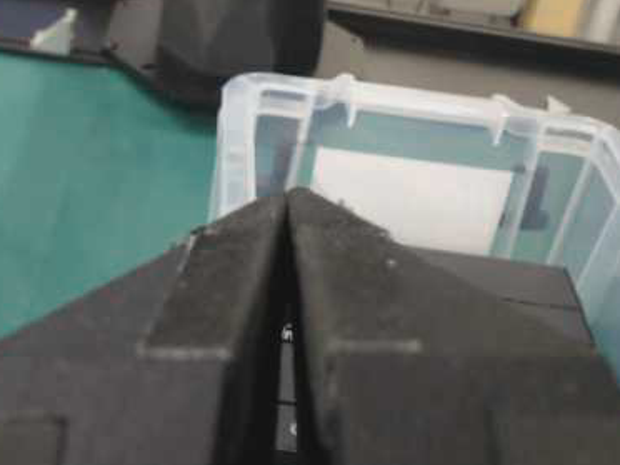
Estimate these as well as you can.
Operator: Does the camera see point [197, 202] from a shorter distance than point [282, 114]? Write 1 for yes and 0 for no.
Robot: 0
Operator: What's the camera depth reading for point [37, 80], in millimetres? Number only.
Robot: 743
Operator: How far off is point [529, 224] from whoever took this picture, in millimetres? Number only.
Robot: 526
